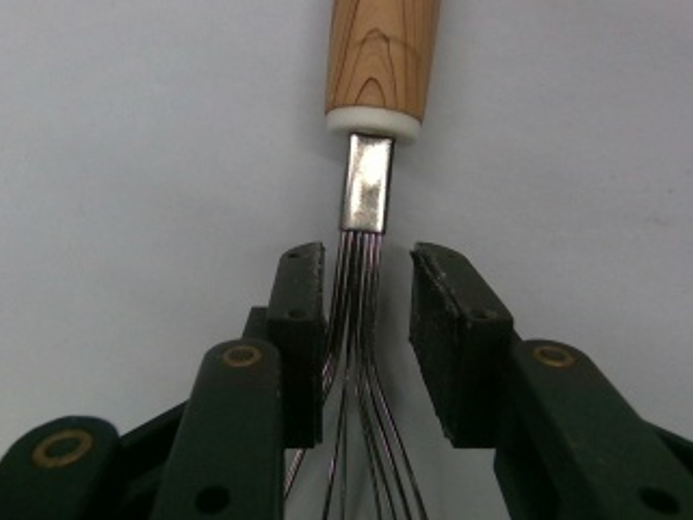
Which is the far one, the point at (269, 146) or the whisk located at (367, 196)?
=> the point at (269, 146)
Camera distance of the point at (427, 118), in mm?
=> 113 mm
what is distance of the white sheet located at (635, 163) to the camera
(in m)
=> 0.110 m
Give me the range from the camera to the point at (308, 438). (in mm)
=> 77 mm
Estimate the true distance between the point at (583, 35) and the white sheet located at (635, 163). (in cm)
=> 3.2 cm
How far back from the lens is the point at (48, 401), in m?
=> 0.125 m
